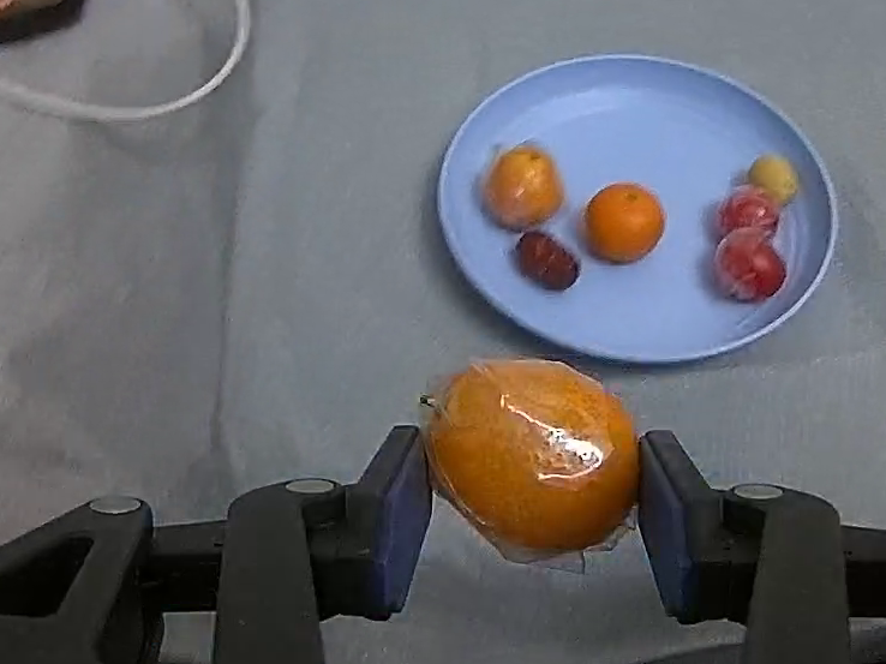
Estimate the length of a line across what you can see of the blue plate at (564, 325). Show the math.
True size ≈ 20.3 cm
Opposite edges: (443, 156), (831, 264)
Apparent size = √((831 - 443)² + (264 - 156)²) = 403 px
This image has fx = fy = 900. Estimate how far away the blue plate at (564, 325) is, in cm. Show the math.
Distance = focal length · true size / apparent size = 900 · 20.3 / 403 = 45.3 cm
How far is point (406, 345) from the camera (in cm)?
41.6
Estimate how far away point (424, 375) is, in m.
0.405
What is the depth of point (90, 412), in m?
0.280
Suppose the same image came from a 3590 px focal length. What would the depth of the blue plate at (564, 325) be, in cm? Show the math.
Distance = focal length · true size / apparent size = 3590 · 20.3 / 403 = 180.8 cm
